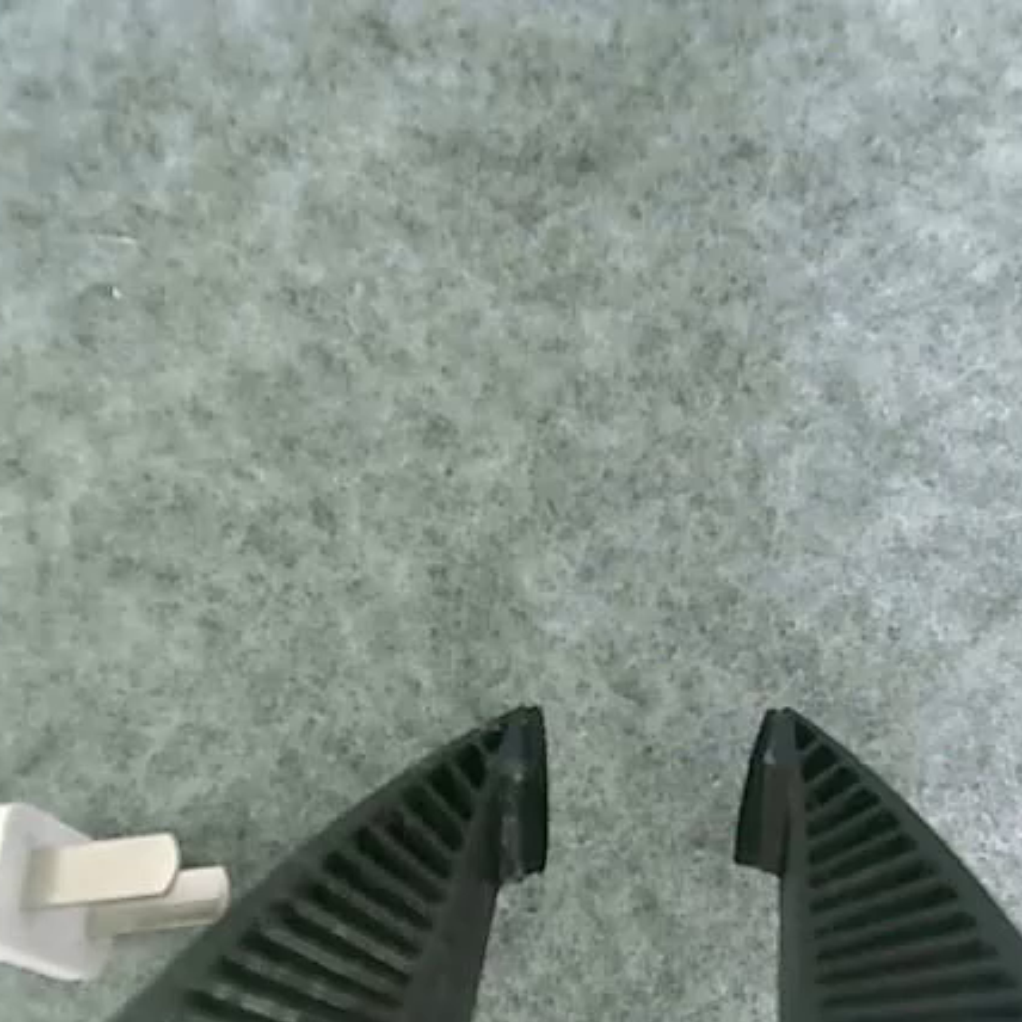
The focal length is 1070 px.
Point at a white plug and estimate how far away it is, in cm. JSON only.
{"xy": [17, 889], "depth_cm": 11.4}
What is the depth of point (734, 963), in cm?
14.0
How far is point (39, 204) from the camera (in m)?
0.132
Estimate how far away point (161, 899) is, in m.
0.122
